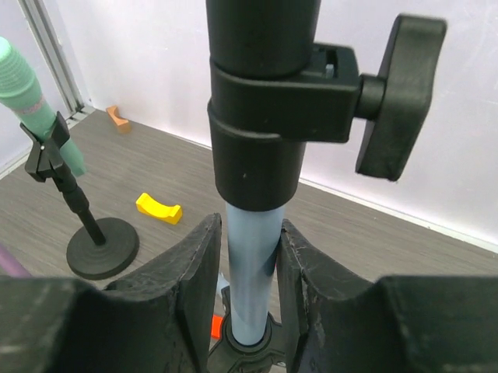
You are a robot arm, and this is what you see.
Q1. how much to nudge the hand left or right for the green mic
A1. Just about 21.9 centimeters left.

Q2. Estimate how far from the lens the green mic is.
A2. 29.1 centimeters, roughly.

